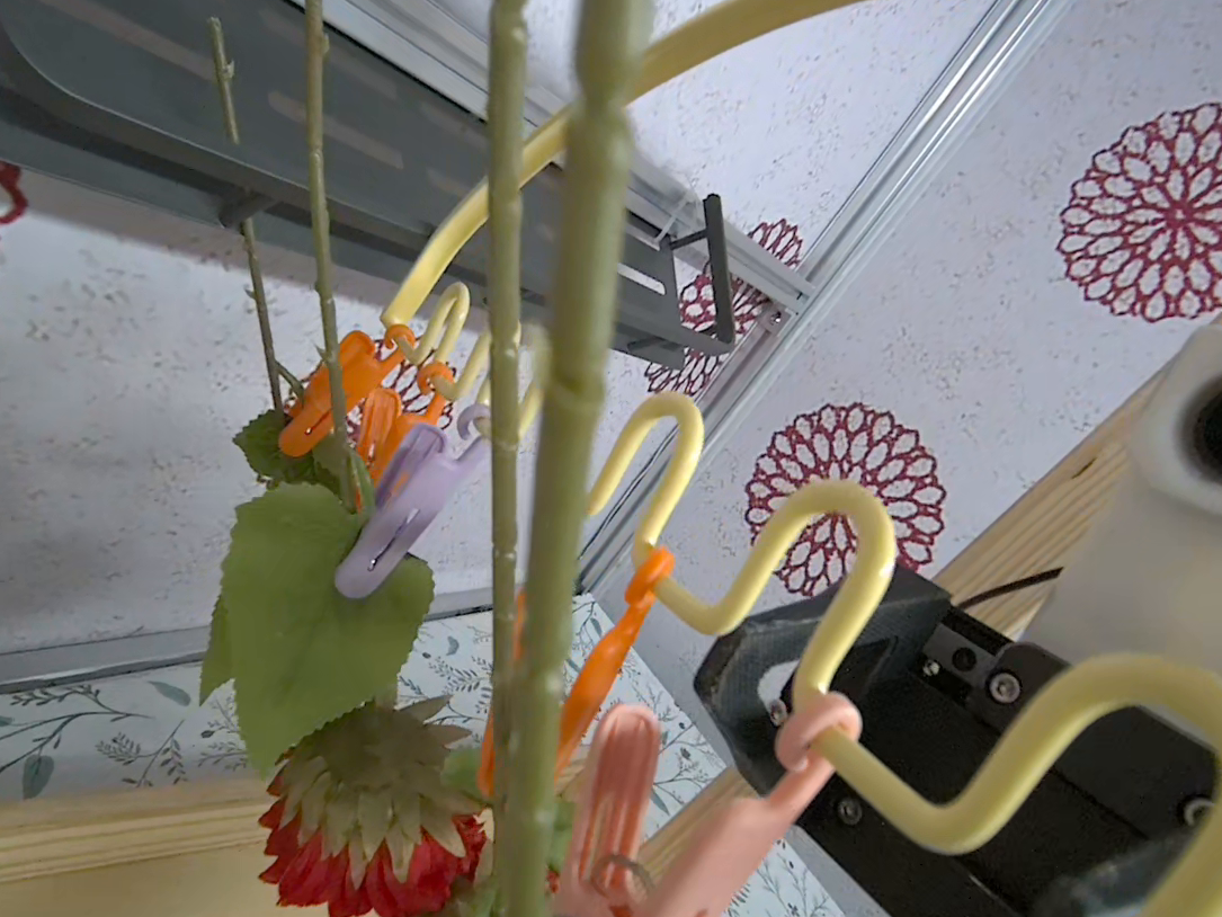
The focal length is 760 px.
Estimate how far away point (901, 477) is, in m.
0.795
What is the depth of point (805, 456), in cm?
85.4
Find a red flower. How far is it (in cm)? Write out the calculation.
Location: (1171, 215)
Opposite edges: (1150, 120), (1183, 318)
Apparent span = √((1183 - 1150)² + (318 - 120)²) = 201 px
Physical span ≈ 16.6 cm
Depth = focal length · physical span / apparent span = 760 · 16.6 / 201 = 62.8 cm
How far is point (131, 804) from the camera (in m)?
0.401
